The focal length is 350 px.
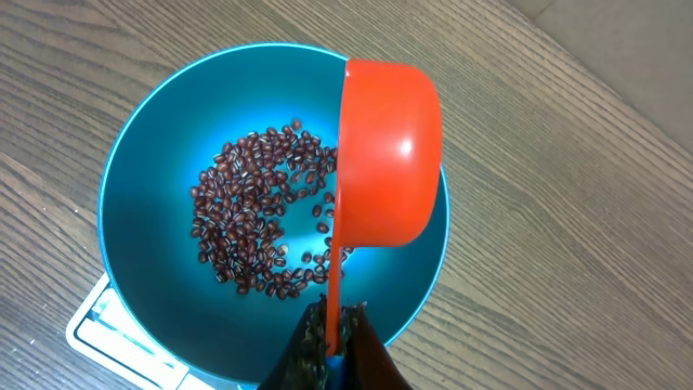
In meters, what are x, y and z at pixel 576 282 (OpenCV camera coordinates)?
(0.205, 0.078, 0.306)

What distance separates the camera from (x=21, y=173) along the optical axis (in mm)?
237

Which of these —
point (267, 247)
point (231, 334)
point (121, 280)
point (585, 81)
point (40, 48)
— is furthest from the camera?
point (585, 81)

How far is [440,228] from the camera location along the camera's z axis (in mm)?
182

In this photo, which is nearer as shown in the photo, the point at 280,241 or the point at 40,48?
the point at 280,241

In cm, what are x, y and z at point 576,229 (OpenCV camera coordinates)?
(20.9, 3.2, 31.3)

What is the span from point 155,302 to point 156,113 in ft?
0.299

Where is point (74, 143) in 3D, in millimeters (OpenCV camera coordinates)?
(-190, -35, 245)

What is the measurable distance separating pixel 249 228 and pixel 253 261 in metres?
0.021

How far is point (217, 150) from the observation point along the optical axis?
222mm

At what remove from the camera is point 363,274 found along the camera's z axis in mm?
221

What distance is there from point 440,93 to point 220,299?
23.7 cm

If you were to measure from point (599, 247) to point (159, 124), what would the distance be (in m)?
0.362

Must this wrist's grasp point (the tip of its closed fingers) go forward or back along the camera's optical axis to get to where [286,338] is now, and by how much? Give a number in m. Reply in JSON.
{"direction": "forward", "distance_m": 0.101}

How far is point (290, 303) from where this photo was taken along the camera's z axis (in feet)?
0.716

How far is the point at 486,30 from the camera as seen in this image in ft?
1.056

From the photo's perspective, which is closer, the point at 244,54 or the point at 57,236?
the point at 244,54

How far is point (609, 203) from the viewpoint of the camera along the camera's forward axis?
1.059 ft

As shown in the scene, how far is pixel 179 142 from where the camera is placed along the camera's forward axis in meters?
0.197

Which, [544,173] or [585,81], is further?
[585,81]

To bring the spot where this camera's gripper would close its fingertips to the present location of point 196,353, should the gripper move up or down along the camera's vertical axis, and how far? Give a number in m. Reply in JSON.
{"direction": "down", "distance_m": 0.038}

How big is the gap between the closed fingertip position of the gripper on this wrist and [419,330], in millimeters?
203

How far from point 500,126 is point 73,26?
34.9cm

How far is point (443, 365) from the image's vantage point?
0.901 feet

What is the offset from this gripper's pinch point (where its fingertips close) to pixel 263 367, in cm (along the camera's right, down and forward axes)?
(-3.8, 4.8, 7.1)

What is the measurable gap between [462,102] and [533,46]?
0.321 ft

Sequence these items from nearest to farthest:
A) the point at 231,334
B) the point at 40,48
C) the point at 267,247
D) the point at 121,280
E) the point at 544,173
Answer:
the point at 121,280 < the point at 231,334 < the point at 267,247 < the point at 40,48 < the point at 544,173
